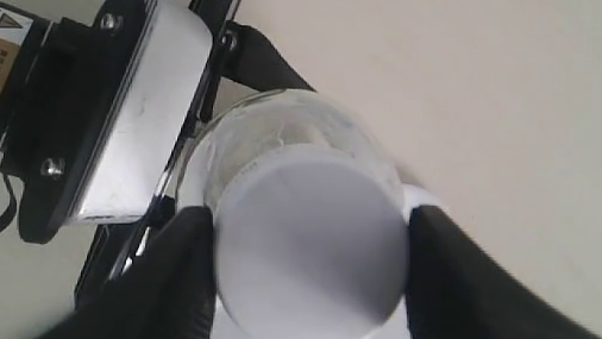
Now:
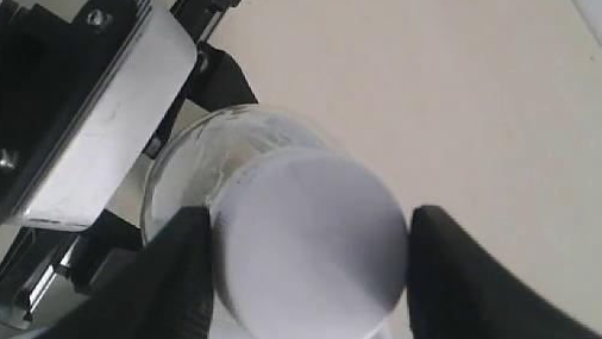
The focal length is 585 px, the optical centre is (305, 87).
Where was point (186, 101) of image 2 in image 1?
[222, 80]
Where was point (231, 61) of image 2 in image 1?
[259, 35]
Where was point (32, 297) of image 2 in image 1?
hidden
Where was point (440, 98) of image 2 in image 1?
[483, 32]
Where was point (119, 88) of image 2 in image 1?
[142, 84]
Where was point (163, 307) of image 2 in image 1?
on the gripper
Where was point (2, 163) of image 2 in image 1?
[51, 171]
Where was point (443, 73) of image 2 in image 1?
[481, 6]
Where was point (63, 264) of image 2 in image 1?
[139, 253]
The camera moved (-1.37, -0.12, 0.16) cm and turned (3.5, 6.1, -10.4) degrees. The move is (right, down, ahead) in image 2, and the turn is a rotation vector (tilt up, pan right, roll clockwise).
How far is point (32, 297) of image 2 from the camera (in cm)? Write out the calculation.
Same point in image 1: hidden, so can't triangulate
Depth by eye ≈ 24.0 cm
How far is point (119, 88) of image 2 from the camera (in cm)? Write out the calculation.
Same point in image 1: (142, 84)
Lens distortion: small
Corrected for the turn = (142, 84) rotated by (-3.5, -6.1, 10.4) degrees = (73, 84)
Disparity in x = 73 - 119 = -46 px
Pixels from centre = 73 - 305 = -232 px
Depth = (focal length · move right - pixels from centre · move ahead) / disparity = (585 · (-1.37) - (-232) · 0.16) / (-46) = (-801.45 - (-37.12)) / (-46) = -764.33 / (-46) = 16.6 cm
